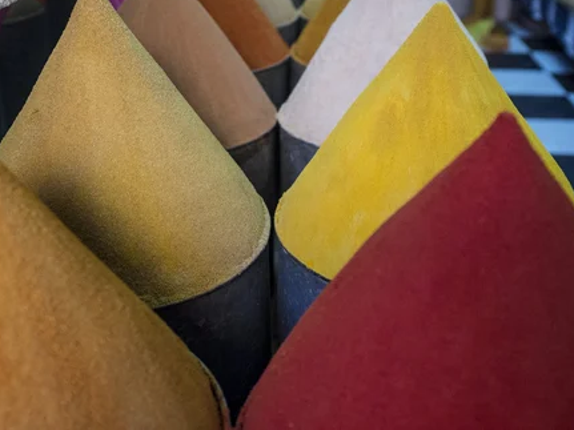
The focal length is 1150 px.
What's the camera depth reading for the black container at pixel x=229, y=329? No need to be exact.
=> It's roughly 1.4 m from the lens.
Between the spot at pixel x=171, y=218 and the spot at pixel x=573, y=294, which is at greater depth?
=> The spot at pixel x=171, y=218 is more distant.
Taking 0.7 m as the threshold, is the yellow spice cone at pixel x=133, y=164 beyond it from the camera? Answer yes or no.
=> Yes.
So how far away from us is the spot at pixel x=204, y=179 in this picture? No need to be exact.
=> Roughly 1.4 m from the viewpoint.
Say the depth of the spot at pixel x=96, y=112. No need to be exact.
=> Looks like 1.4 m.
